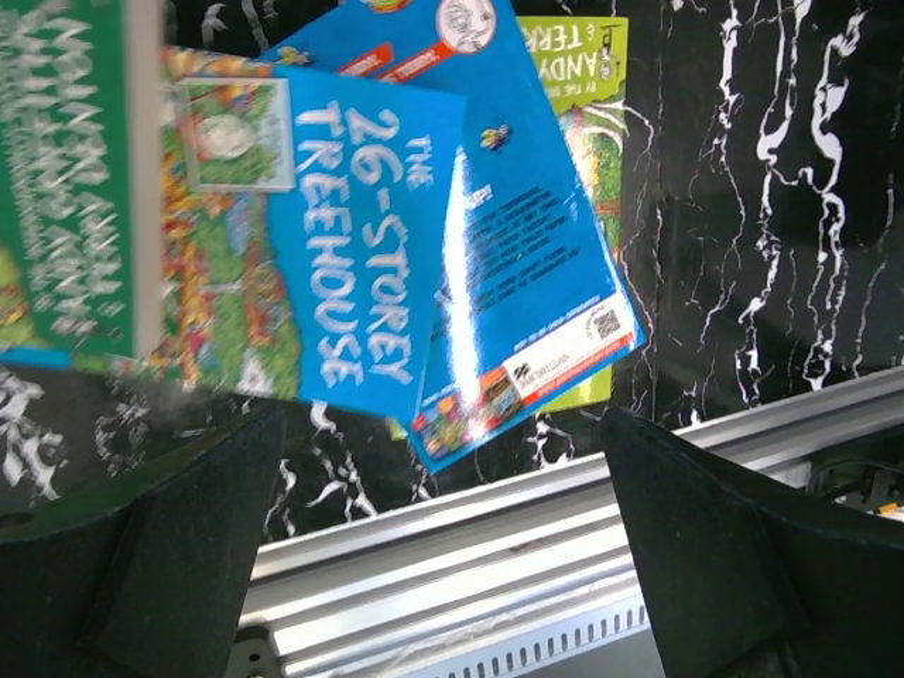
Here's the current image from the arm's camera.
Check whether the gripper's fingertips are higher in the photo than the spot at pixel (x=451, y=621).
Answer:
Yes.
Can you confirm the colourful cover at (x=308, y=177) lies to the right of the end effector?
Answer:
No.
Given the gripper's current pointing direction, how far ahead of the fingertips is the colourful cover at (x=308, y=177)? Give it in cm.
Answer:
It's 10 cm.
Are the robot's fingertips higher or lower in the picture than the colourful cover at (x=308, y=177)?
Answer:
In the picture, the robot's fingertips appear lower than the colourful cover at (x=308, y=177).
